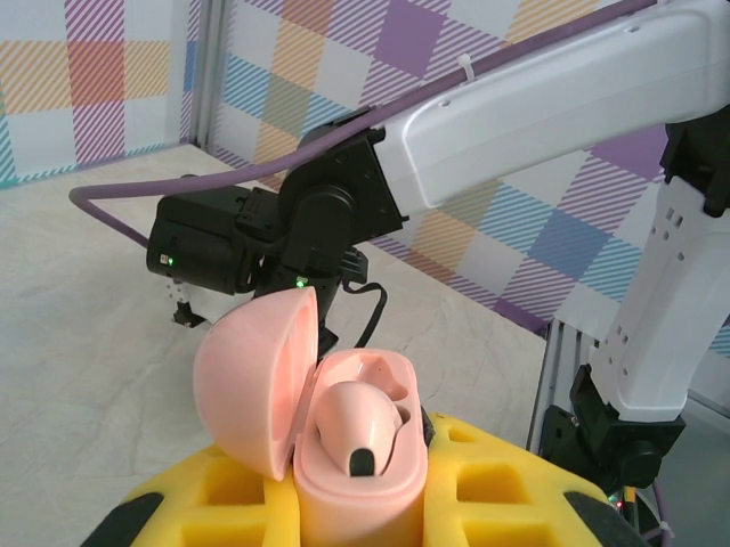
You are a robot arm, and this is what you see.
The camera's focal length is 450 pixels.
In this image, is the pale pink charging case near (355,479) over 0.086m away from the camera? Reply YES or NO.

NO

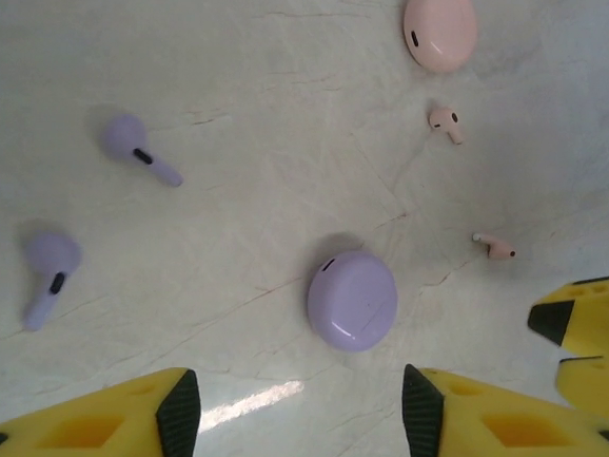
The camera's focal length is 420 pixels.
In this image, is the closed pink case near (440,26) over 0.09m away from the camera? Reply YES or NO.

YES

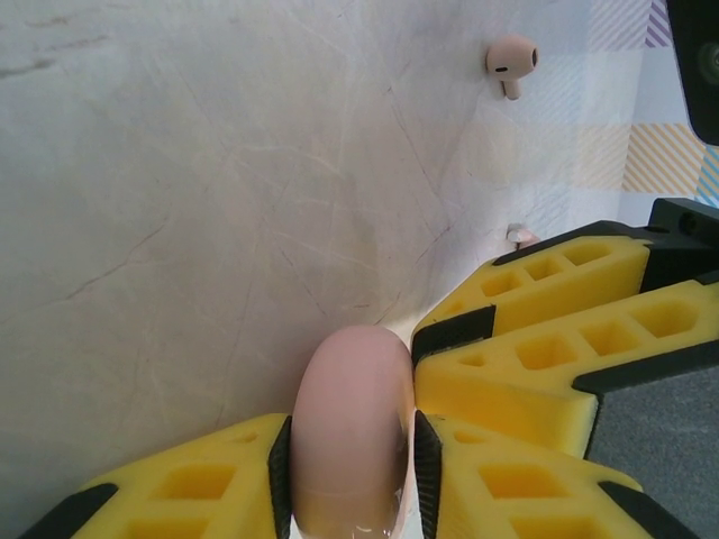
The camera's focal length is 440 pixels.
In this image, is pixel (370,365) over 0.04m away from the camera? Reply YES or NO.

YES

